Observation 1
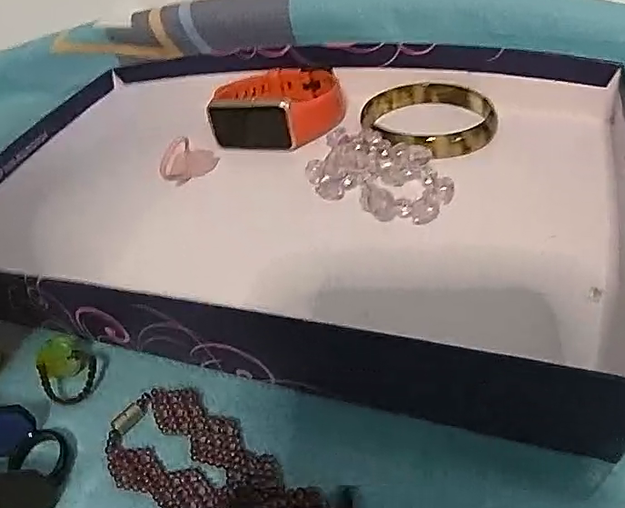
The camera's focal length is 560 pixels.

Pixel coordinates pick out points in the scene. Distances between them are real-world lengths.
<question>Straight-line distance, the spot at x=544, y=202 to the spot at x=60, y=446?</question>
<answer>Around 18.6 cm, point to point.</answer>
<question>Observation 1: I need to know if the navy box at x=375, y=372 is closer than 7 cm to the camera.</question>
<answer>Nope.</answer>
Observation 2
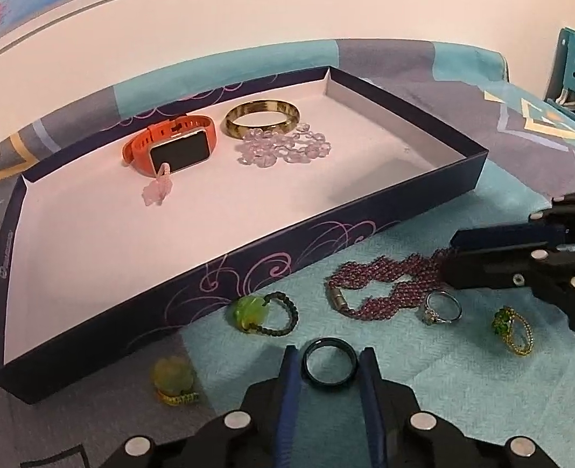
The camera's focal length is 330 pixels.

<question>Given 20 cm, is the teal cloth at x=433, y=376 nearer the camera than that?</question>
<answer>Yep.</answer>
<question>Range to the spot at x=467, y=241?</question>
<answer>The depth is 14.7 cm.</answer>
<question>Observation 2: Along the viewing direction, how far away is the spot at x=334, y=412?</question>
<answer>It's 10.8 cm away.</answer>
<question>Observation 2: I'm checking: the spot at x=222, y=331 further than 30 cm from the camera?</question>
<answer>Nope.</answer>
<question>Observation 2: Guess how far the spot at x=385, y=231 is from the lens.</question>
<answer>It's 17.3 cm away.</answer>
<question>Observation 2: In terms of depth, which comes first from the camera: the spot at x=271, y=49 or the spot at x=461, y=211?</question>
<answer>Closer: the spot at x=461, y=211</answer>
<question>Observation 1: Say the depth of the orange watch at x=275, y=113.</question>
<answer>The camera is 24.3 cm from the orange watch at x=275, y=113.</answer>
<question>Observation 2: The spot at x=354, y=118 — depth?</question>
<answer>I'd estimate 27.3 cm.</answer>
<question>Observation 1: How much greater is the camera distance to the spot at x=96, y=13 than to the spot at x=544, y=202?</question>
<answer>It's 23.7 cm deeper.</answer>
